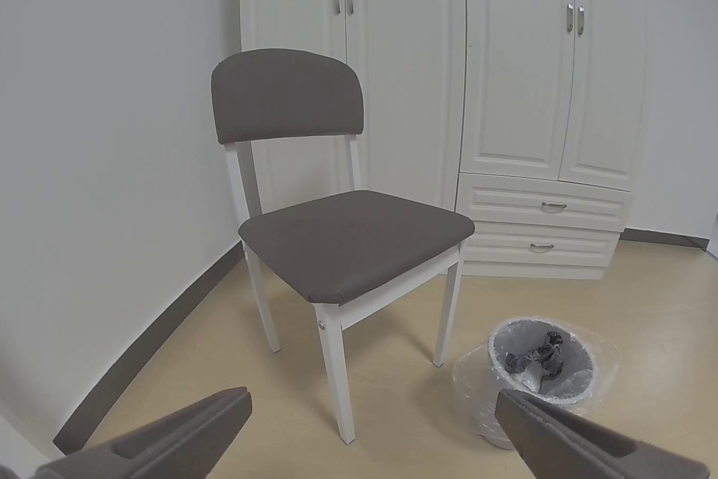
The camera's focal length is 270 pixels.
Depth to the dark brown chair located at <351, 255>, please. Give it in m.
0.402 metres
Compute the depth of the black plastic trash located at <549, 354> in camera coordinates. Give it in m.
0.488 metres
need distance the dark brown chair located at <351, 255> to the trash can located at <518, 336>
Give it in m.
0.422 metres
